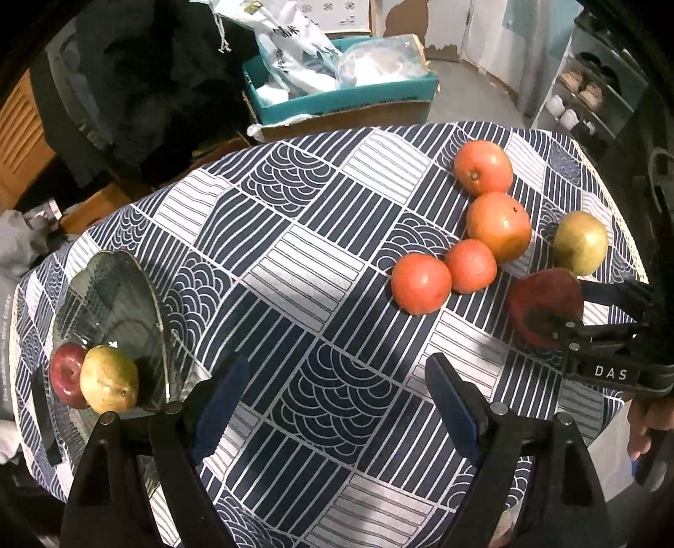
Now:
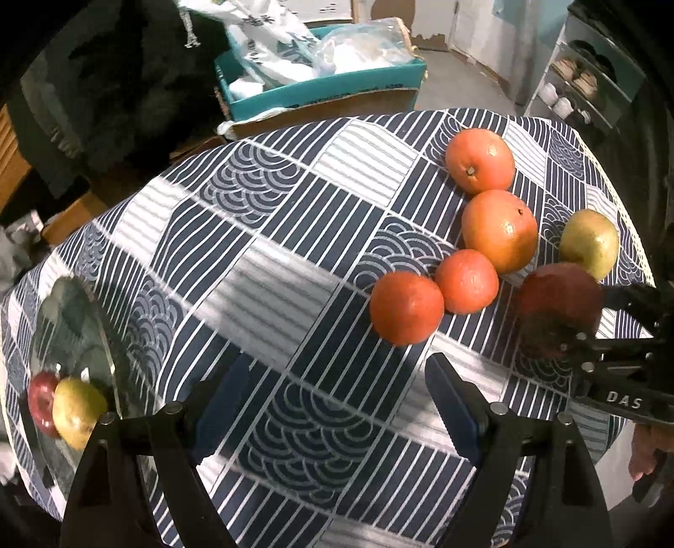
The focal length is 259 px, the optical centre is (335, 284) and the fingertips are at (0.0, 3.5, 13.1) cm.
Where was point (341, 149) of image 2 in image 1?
[365, 154]
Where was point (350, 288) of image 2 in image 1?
[374, 268]
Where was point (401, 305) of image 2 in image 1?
[415, 283]
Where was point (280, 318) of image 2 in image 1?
[314, 290]
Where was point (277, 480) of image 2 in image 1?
[306, 434]
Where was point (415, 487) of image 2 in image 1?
[428, 446]
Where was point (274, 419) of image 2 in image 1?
[306, 377]
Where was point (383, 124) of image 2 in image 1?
[402, 135]
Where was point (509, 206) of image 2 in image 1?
[506, 205]
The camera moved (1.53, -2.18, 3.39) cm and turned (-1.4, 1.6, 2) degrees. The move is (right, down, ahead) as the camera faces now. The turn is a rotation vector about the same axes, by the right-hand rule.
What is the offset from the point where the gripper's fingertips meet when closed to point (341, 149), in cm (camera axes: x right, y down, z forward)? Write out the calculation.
Same point in image 1: (365, 154)
Lens distortion: too large to triangulate
Depth ≈ 20.5 cm
Right of the camera ≈ 0.5 cm
Down from the camera ≈ -11.8 cm
From the fingertips = (right, down, depth) - fingertips = (0.5, -11.8, 20.5) - (0.0, 3.5, 13.1) = (0.5, -15.3, 7.4) cm
Between the fingers? no
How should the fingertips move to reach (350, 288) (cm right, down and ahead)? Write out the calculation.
Same point in image 1: (374, 268)
Lens distortion: small
Without the rotation = (374, 268) rotated by (1.4, -1.6, -2) degrees = (366, 260)
Disparity in y = 260 - 288 = -28 px
Pixels from centre = 260 - 284 = -24 px
Depth = (focal length × move down - pixels from centre × move ahead) / disparity = (259 × (-2.18) - (-24) × 3.39) / (-28) = (-564.62 - (-81.36)) / (-28) = -483.26 / (-28) = 17.3 cm
Right of the camera = (x - centre x) × depth / focal length = (350 - 335) × 17.3 / 259 = 1.0 cm
Down from the camera = (y - centre y) × depth / focal length = (288 - 284) × 17.3 / 259 = 0.3 cm
From the fingertips = (right, down, depth) - fingertips = (1.0, 0.3, 17.3) - (0.0, 3.5, 13.1) = (1.0, -3.2, 4.2) cm
Between the fingers? no
